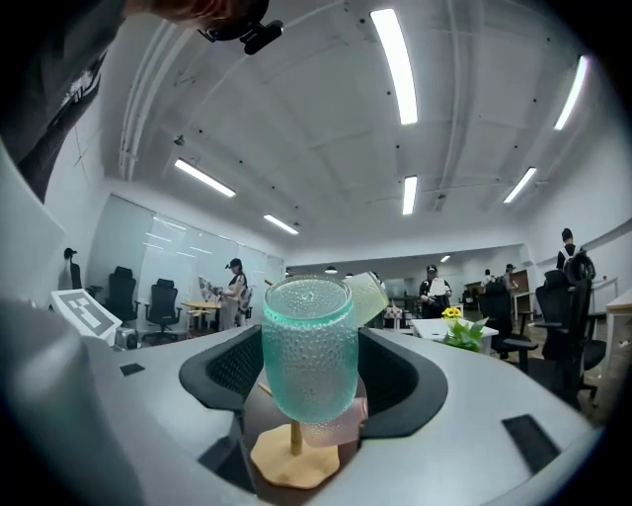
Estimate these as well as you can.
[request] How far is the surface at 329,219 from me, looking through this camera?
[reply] 16.7 feet
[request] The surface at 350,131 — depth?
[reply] 7.0 feet
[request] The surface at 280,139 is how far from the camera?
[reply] 7.7 feet
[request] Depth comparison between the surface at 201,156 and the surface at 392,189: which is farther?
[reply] the surface at 392,189
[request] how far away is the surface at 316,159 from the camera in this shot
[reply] 9.2 feet
